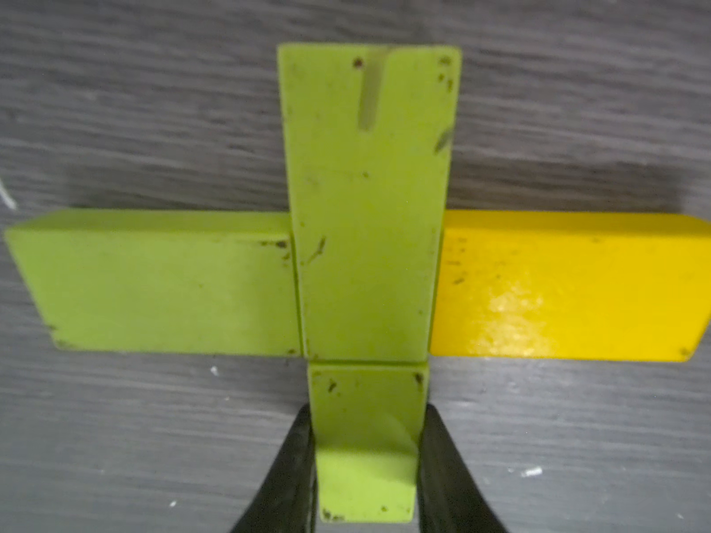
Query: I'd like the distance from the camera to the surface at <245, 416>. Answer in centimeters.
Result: about 10.2 cm
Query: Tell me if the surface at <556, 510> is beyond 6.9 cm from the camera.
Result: yes
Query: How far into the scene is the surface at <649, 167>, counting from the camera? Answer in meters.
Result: about 0.064 m
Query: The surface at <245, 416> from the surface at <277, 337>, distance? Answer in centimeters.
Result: about 4.9 cm
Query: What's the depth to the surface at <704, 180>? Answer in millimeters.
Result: about 64 mm
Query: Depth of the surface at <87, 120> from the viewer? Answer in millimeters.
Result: about 66 mm
